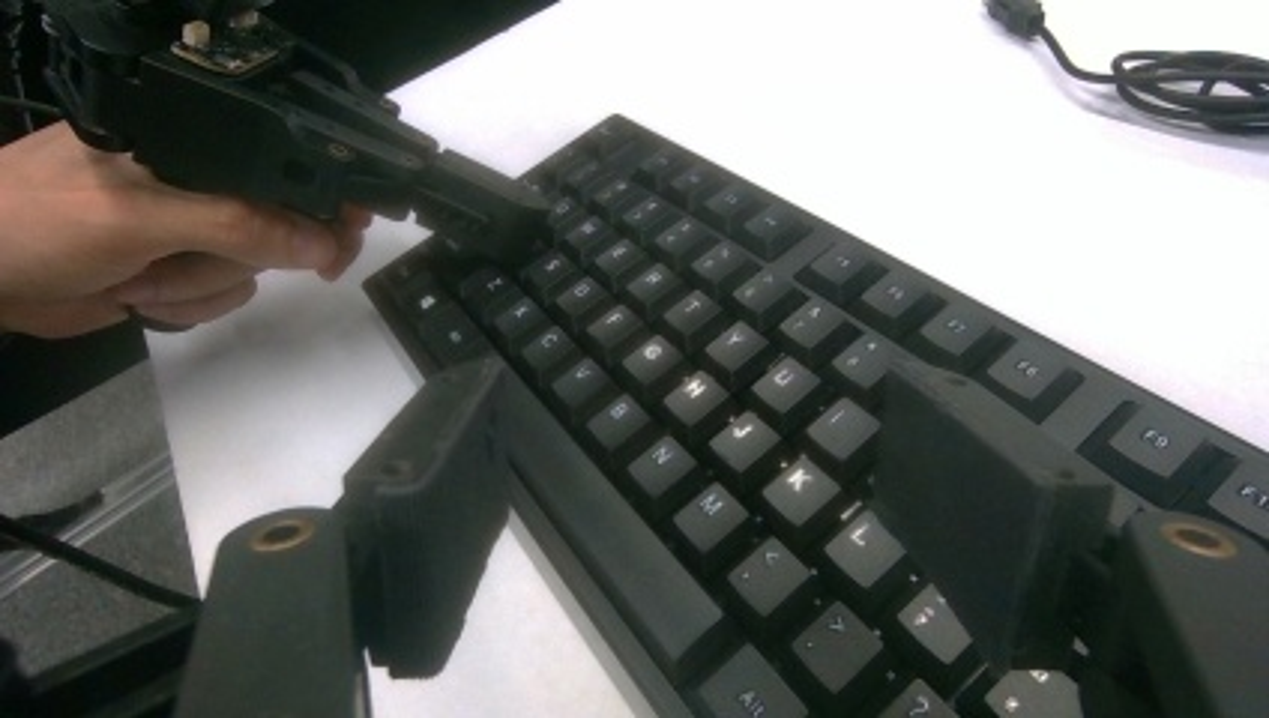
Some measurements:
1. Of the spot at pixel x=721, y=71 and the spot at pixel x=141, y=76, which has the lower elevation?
It's the spot at pixel x=721, y=71.
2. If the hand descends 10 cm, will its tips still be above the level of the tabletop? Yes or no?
no
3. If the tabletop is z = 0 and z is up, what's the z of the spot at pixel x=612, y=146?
It's 2.0 cm up.
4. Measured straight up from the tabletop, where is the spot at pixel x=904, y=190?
Its height is 0.0 cm.
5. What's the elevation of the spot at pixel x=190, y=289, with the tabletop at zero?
Its height is 4.1 cm.
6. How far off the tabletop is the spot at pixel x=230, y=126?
It's 9.2 cm up.
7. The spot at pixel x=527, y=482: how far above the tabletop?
It's 1.6 cm up.
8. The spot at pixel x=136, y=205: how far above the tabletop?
Its height is 7.7 cm.
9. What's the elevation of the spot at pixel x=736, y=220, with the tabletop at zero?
Its height is 2.1 cm.
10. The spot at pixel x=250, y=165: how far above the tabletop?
Its height is 8.1 cm.
